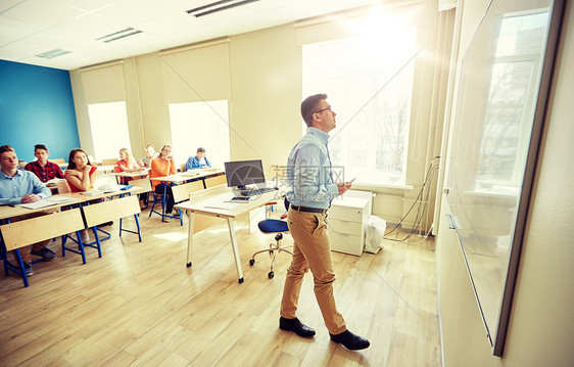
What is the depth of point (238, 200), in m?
2.653
